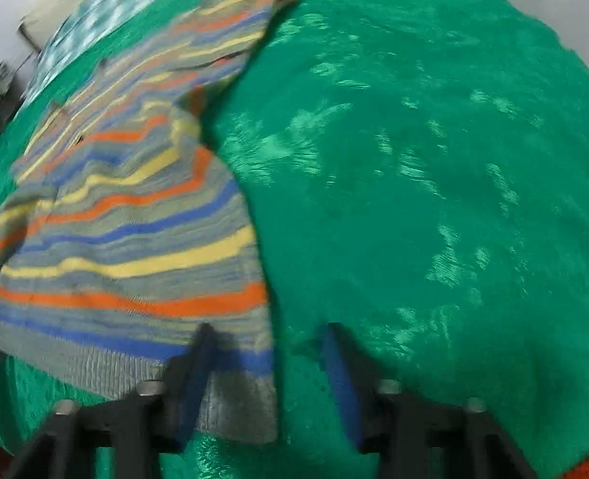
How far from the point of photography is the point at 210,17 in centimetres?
29.1

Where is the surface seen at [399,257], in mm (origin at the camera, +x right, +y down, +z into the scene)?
(47, 8, 129)

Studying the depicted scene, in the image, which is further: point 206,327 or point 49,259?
point 49,259

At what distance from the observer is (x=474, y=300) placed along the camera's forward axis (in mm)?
111

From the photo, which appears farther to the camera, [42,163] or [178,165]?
[42,163]

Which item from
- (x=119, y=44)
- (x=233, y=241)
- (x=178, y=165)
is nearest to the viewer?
(x=233, y=241)

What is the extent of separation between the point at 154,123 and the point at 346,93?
156 mm

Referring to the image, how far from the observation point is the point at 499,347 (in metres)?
0.10

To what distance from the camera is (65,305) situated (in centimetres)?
16.7

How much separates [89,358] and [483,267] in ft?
0.74

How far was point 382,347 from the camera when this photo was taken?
11.5 cm

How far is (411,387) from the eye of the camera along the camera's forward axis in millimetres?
104

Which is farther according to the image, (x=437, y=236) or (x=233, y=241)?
(x=233, y=241)

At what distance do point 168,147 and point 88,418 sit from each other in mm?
179

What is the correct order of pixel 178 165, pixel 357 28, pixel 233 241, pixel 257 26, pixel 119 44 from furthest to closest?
pixel 119 44 > pixel 257 26 > pixel 357 28 > pixel 178 165 > pixel 233 241

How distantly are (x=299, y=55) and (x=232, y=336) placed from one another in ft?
0.70

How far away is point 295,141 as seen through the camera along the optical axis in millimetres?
172

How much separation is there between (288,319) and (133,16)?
1.11 metres

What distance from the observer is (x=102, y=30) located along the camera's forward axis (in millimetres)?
850

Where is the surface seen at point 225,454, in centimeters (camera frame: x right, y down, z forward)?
(-3.0, 9.9, 10.7)

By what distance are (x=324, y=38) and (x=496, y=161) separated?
0.574ft

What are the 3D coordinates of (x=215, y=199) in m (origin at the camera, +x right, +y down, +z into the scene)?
(-0.045, -0.023, 0.165)

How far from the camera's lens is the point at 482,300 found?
0.362ft
